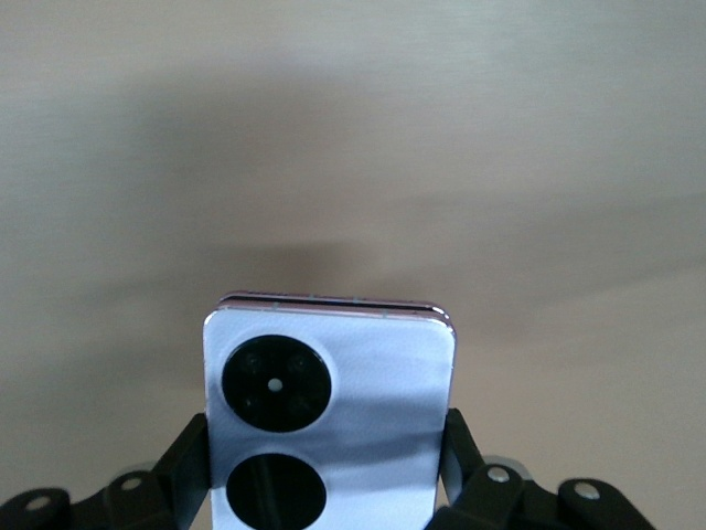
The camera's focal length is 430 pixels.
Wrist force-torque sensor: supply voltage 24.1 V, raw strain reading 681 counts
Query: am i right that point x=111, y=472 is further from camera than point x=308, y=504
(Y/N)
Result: Y.
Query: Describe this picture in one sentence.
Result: A pale phone with two big round black circles on its back is held between the two black fingers of a gripper, in front of a plain, softly shadowed grey-beige surface.
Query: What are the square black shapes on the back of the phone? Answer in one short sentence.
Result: The black shapes on the back of the phone are round, not square.
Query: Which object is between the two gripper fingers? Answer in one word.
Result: Phone
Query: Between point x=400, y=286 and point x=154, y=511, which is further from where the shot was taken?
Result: Point x=400, y=286.
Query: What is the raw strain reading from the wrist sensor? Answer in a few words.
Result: 681 counts
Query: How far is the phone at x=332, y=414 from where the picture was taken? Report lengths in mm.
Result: 130 millimetres.
